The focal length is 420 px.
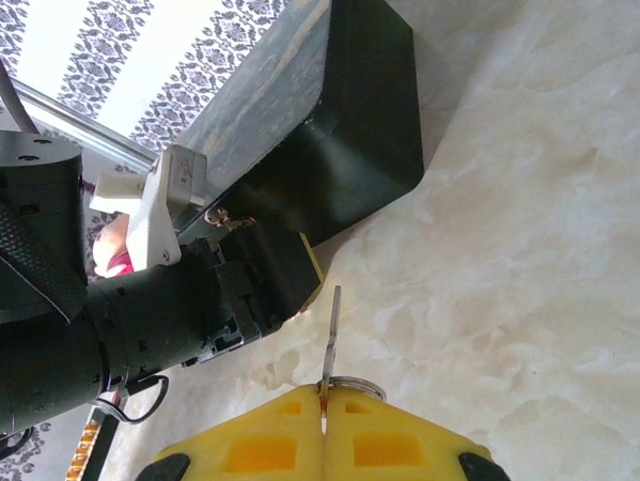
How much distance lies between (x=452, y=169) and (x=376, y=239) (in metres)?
0.06

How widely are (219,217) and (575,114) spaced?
211mm

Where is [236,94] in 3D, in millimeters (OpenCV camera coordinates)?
(-71, -124, 361)

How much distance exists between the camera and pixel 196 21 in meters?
0.58

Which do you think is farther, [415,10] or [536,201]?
[415,10]

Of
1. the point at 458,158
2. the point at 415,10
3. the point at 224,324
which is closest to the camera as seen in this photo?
the point at 224,324

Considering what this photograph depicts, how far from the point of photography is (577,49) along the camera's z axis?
211 millimetres

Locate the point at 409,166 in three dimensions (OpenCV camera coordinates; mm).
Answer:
(54, -44, 253)

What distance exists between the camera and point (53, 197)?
5.83 inches

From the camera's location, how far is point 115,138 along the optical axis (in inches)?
32.57

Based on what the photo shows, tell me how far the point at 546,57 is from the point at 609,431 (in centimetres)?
18.5

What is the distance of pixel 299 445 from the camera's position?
2.63 inches

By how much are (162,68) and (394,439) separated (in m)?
0.71

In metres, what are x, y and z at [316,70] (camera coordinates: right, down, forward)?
(-0.002, -0.092, 0.230)

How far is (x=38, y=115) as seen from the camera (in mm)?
759

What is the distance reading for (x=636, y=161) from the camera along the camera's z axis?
16.7cm

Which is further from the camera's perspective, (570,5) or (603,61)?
(570,5)

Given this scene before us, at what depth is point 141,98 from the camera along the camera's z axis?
0.73 meters

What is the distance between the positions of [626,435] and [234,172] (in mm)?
232

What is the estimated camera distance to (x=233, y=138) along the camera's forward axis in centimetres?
31.0

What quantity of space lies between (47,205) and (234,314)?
100mm

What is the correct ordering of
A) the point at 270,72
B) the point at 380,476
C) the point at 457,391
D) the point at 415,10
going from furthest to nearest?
1. the point at 415,10
2. the point at 270,72
3. the point at 457,391
4. the point at 380,476

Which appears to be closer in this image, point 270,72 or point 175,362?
point 175,362
